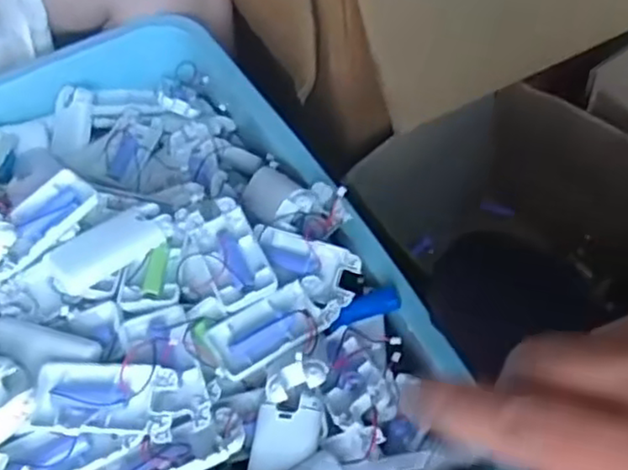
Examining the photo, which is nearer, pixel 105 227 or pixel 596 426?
pixel 596 426

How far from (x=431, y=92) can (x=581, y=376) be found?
0.54 meters

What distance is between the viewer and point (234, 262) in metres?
0.52

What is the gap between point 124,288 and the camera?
20.17 inches

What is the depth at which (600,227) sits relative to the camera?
2.700ft

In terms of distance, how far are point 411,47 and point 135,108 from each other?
0.973ft

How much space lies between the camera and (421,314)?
50.8 centimetres

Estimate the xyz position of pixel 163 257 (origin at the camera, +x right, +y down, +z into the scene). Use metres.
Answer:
(-0.116, 0.018, 0.539)

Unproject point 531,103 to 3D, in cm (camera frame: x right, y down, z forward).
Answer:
(26.3, -15.7, 79.9)

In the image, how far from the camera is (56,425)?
1.467 feet

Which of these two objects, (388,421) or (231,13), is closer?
(388,421)

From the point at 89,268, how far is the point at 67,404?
0.11 metres

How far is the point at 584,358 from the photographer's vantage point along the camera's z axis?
0.543 ft

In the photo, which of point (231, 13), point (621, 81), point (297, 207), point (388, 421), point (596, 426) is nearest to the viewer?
point (596, 426)

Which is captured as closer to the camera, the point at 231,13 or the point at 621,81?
the point at 231,13

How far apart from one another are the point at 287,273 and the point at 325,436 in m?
0.13

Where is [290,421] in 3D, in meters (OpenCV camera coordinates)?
(-0.015, 0.126, 0.453)

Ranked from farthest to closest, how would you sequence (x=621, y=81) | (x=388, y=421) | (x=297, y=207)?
(x=621, y=81) → (x=297, y=207) → (x=388, y=421)

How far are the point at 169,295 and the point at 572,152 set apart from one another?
52.7cm

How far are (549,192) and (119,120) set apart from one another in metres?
0.54

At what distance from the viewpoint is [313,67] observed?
2.228 feet

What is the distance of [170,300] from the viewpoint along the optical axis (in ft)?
1.65

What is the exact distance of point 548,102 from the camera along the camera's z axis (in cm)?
77.5
